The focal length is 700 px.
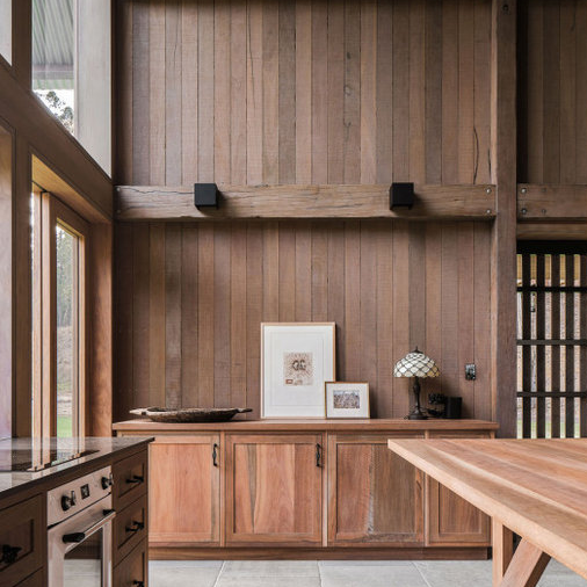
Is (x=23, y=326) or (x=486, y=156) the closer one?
(x=23, y=326)

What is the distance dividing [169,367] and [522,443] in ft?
8.45

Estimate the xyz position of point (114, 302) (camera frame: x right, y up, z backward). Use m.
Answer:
(-1.12, -0.05, -4.39)

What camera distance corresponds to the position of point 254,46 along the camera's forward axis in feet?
14.6

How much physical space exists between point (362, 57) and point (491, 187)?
1.18 metres

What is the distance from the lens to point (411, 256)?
444 cm

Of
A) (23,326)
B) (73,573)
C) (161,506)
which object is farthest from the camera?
(161,506)

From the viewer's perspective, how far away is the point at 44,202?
11.6 feet

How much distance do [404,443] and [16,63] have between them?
82.8 inches

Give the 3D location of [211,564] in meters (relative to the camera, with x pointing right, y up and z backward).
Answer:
(-0.46, -1.52, -3.99)

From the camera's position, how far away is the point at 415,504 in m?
4.06

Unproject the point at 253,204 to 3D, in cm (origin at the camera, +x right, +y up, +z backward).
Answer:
(-25, 55, -433)

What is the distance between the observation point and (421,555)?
161 inches

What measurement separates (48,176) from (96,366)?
145 centimetres

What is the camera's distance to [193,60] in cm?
446

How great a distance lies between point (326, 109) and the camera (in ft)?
14.6

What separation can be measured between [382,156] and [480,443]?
249 centimetres

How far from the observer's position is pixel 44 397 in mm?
3520

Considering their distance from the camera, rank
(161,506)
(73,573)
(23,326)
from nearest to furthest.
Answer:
1. (73,573)
2. (23,326)
3. (161,506)

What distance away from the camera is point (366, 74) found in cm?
444

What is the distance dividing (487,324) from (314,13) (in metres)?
2.29

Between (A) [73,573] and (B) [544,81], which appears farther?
(B) [544,81]

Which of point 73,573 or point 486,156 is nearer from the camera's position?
point 73,573
